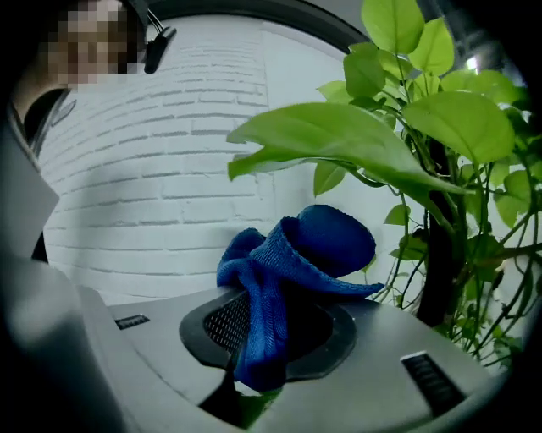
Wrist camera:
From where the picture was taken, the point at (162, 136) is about 27.4 cm away.
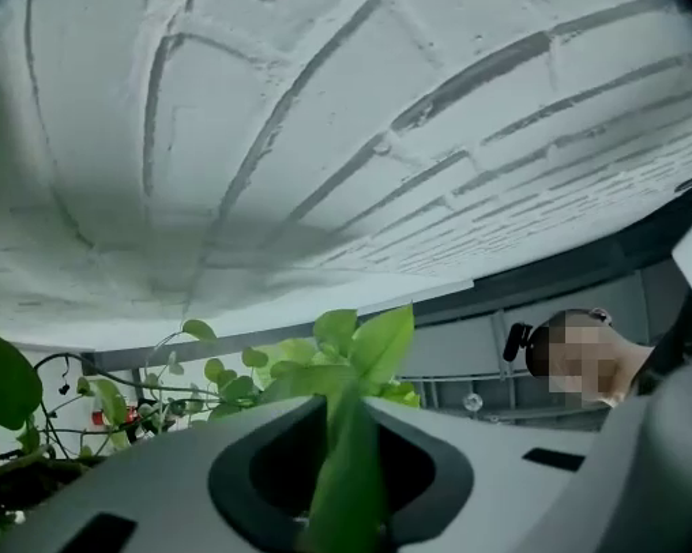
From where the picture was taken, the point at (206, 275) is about 28.7 cm away.
